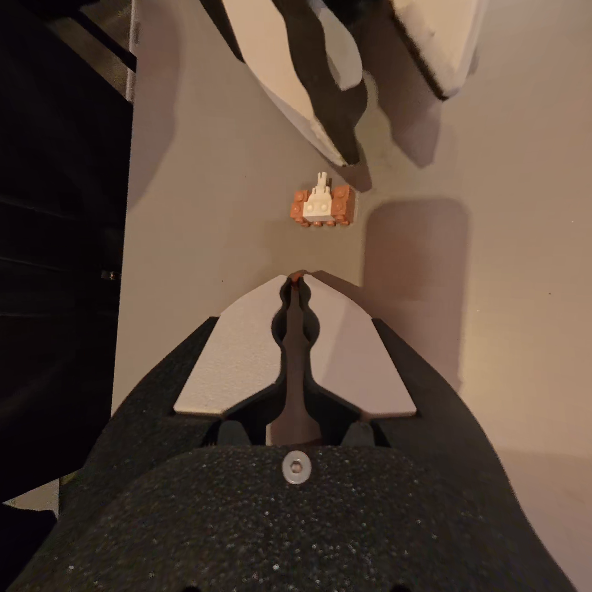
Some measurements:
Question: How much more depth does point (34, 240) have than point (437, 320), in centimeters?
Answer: Around 5.4cm

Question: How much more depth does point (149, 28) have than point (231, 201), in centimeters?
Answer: Around 4.3cm

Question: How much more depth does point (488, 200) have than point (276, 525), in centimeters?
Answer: Around 7.2cm

